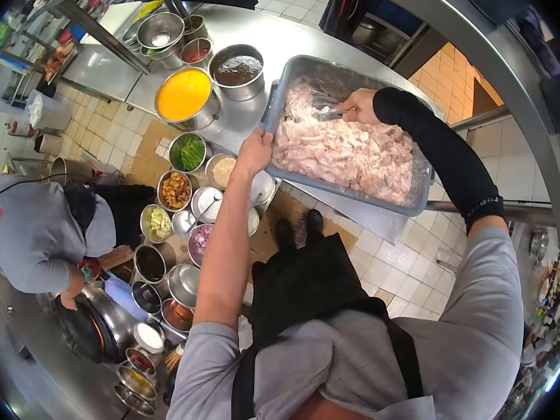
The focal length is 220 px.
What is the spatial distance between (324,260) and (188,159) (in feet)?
1.98

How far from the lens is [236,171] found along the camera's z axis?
435 millimetres

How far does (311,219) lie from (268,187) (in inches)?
30.82

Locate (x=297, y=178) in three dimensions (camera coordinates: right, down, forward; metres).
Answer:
(0.041, -0.076, 0.512)

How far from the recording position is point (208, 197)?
71.2cm

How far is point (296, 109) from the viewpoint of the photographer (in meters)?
0.53

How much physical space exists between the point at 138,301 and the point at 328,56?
121.6 cm

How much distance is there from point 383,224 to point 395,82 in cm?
53.3

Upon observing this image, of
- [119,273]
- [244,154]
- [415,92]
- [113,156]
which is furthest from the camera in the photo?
[113,156]

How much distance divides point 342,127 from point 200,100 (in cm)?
42.7

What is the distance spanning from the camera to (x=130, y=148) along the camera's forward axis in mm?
1445

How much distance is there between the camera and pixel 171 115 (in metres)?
0.53

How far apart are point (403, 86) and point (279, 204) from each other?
1.10 m

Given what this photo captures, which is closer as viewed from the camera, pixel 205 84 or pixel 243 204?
pixel 243 204

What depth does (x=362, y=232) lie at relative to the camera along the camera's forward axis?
4.825ft

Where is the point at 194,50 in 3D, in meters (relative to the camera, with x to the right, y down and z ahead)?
(-0.306, -0.587, 0.580)

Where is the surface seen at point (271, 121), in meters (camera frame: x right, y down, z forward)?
(-0.020, -0.229, 0.522)

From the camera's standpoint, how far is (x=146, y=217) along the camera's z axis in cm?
73.5

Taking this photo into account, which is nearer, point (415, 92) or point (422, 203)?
point (422, 203)

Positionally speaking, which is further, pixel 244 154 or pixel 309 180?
pixel 309 180

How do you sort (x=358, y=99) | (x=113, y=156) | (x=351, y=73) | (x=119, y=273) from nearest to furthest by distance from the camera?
(x=358, y=99) → (x=351, y=73) → (x=119, y=273) → (x=113, y=156)

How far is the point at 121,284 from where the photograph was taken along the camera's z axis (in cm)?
78.6

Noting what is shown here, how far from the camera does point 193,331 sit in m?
0.28
